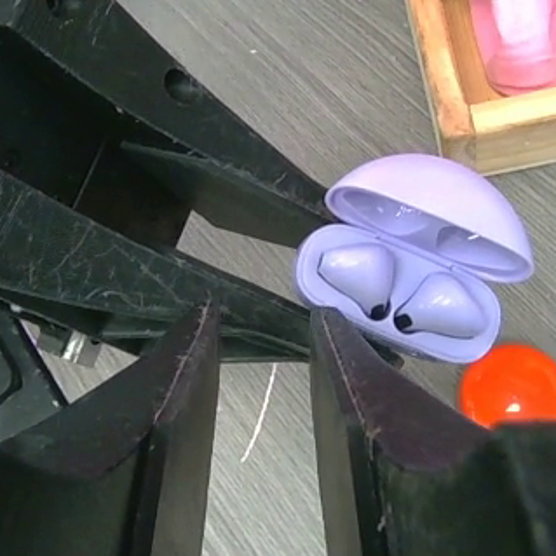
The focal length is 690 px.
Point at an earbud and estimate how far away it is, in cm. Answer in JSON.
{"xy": [358, 269], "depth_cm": 14.9}
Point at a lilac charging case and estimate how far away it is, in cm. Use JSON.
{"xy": [440, 213], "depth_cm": 13.9}
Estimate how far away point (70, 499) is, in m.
0.05
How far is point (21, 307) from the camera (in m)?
0.16
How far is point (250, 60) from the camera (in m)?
0.43
